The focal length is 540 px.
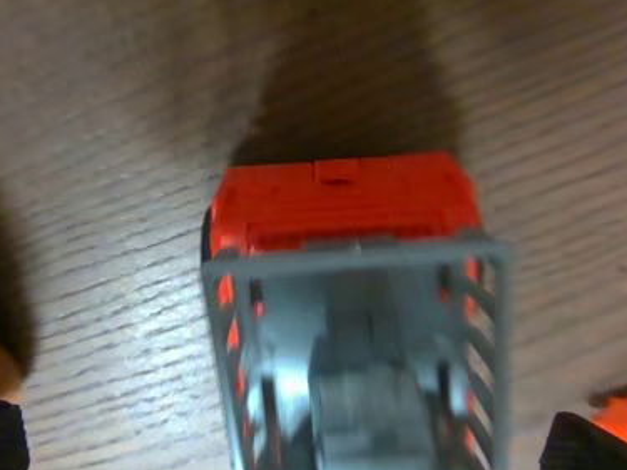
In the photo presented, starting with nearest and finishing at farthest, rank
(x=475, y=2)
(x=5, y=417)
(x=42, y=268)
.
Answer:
(x=5, y=417), (x=475, y=2), (x=42, y=268)

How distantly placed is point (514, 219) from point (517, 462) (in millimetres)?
84

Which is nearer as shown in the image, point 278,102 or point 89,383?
point 278,102

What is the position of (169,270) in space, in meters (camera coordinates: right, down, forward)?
(-0.040, 0.010, 0.149)

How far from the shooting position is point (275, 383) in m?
0.095

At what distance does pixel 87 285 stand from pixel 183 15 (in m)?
0.078

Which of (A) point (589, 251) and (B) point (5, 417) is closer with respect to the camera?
(B) point (5, 417)

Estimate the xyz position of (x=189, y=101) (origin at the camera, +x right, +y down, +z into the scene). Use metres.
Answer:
(-0.031, -0.033, 0.133)

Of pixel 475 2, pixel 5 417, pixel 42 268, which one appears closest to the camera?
pixel 5 417

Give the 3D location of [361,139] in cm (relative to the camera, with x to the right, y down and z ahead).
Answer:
(1.2, -2.4, 13.8)

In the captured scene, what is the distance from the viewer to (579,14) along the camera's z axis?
129mm

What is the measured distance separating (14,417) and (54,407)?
0.088 m

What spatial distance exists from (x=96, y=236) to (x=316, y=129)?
6.7 centimetres

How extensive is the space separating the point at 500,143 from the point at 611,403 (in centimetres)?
9.0

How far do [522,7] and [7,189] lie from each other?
13.6 centimetres

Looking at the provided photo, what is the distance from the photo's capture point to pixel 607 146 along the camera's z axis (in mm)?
140

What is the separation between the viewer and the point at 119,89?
132 mm

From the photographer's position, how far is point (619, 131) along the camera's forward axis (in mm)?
138

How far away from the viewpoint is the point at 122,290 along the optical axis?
15.1cm

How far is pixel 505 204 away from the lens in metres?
0.145

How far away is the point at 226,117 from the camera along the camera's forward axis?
0.135 m

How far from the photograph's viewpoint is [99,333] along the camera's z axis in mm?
157

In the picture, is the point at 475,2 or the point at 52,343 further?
the point at 52,343
